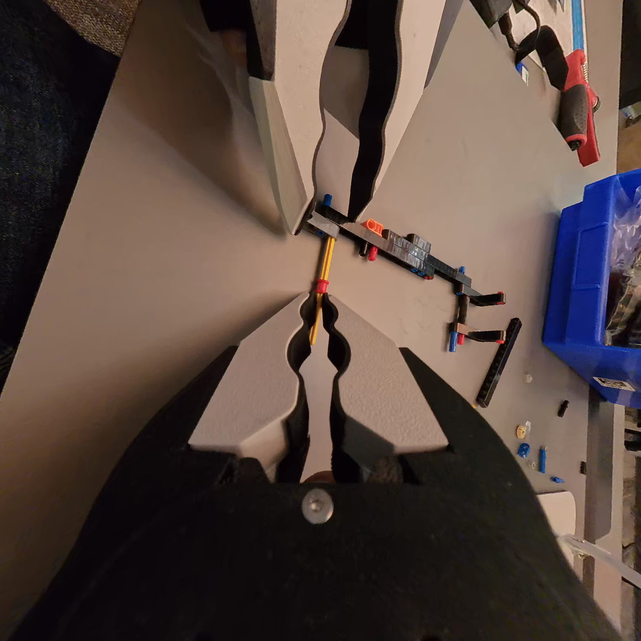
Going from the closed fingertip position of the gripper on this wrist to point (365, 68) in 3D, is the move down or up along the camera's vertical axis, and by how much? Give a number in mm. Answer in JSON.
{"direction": "up", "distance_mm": 100}

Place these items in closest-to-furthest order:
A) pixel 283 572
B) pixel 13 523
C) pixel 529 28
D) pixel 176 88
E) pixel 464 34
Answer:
pixel 283 572 < pixel 13 523 < pixel 176 88 < pixel 464 34 < pixel 529 28

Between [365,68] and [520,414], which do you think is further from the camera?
[520,414]

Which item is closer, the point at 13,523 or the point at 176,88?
the point at 13,523

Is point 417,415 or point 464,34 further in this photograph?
point 464,34

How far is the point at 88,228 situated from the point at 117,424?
7.8 cm

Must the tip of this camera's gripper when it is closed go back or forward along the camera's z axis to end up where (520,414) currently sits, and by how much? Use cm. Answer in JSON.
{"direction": "forward", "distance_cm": 12.5}

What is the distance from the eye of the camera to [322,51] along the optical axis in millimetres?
89

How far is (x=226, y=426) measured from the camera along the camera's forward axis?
6.8 cm

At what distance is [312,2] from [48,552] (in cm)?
20.1

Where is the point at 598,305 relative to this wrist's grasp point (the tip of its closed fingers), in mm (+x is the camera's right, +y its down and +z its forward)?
(272, 0, 112)

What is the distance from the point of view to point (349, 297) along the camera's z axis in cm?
16.9

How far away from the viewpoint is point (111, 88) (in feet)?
0.360

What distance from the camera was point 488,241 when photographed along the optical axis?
25.6 centimetres

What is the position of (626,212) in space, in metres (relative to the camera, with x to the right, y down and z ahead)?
(0.354, -0.125, 0.311)

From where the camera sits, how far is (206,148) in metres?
0.128

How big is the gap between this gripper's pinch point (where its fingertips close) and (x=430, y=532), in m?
0.119

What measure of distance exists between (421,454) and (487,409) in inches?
9.05

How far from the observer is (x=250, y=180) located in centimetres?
13.9

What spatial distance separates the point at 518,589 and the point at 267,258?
0.453 ft

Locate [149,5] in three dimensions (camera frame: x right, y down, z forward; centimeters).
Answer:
(-7.5, -13.8, 11.7)

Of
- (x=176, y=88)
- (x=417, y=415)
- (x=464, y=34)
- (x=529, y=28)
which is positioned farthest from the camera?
(x=529, y=28)

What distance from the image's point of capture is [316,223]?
15.0 cm

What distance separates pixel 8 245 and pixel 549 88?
60.5 centimetres

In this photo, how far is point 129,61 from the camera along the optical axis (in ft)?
0.371

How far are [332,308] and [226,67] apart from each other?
132 millimetres

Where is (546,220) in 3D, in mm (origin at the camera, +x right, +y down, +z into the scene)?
(273, -121, 326)
